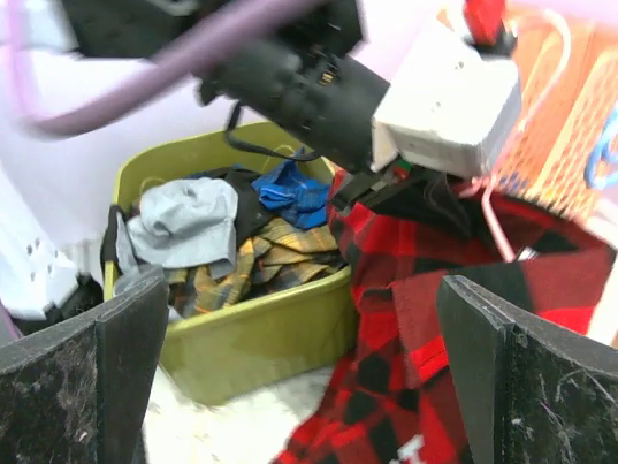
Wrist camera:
Query: Which of these is closer to the viewer: the surface at x=228, y=459 or the surface at x=528, y=394?
Result: the surface at x=528, y=394
Query: Estimate, in the real 3D scene, the distance from the surface at x=332, y=137 to the surface at x=313, y=126. Give it in inches.
Result: 0.5 inches
Query: Estimate how far from the lens the surface at x=313, y=126 is. Give it in inches.
Result: 9.6 inches
Query: Distance from camera: which is greater, the surface at x=332, y=137 or the surface at x=556, y=15?
Result: the surface at x=556, y=15
Query: From the camera, how far is the surface at x=273, y=115 (inches)?
Result: 9.8 inches
Query: Give the depth of the surface at x=557, y=246 relative to the camera. Give it in inches.
Result: 10.7 inches
Query: I need the actual distance from the surface at x=556, y=15 to the surface at x=557, y=246, not the on-screen one. Give it in inches.
Result: 21.0 inches
